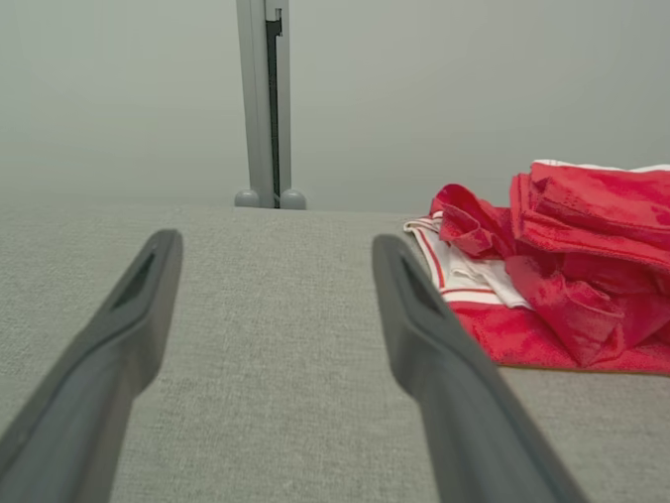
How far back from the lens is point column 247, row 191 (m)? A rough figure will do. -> 0.74 m.
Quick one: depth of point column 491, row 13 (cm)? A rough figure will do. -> 60 cm.
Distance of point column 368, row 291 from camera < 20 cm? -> No.
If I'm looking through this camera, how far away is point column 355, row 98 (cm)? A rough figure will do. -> 66 cm.
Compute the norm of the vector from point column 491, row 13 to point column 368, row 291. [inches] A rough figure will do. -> 18 in.
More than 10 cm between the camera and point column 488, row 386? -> No.
